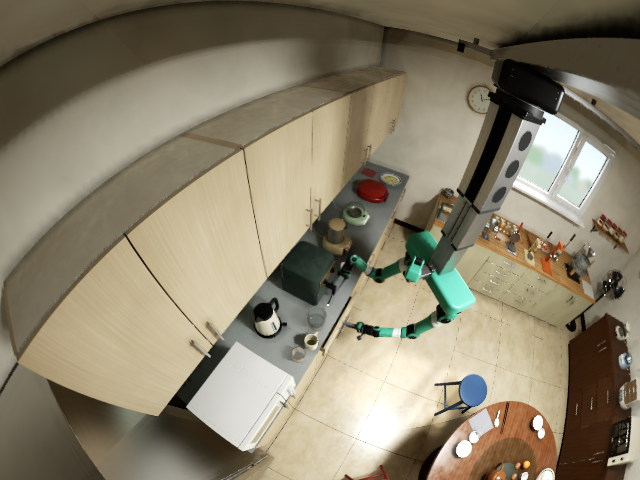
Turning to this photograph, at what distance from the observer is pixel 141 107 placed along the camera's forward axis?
0.54 meters

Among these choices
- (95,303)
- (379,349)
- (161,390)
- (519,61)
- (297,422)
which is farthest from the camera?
(379,349)

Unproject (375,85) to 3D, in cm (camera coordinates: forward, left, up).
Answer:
(135.4, -35.3, 98.3)

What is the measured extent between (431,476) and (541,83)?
75.81 inches

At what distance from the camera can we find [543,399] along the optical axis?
1623mm

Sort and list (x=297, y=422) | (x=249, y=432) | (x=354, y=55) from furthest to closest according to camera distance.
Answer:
1. (x=297, y=422)
2. (x=354, y=55)
3. (x=249, y=432)

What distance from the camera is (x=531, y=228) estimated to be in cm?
233.8

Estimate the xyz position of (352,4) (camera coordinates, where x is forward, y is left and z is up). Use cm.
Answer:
(74.3, -14.3, 103.3)

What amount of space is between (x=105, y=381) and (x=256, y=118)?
0.94 metres

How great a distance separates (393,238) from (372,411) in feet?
7.13

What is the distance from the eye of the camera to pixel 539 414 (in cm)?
102.9

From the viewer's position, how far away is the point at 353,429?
5.580 ft

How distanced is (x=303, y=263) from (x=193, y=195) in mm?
1026

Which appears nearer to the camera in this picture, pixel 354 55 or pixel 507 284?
pixel 354 55

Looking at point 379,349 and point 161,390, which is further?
point 379,349

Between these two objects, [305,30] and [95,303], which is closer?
[95,303]

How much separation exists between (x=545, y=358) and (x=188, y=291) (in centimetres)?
372.5

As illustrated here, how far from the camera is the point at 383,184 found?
2.50 m

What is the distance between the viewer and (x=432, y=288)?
1.17 meters

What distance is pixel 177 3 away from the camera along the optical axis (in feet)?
1.39

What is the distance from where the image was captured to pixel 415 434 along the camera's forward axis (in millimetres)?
1635

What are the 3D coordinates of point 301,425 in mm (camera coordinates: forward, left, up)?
(1717, 158, -1580)

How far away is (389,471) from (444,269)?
1834 millimetres
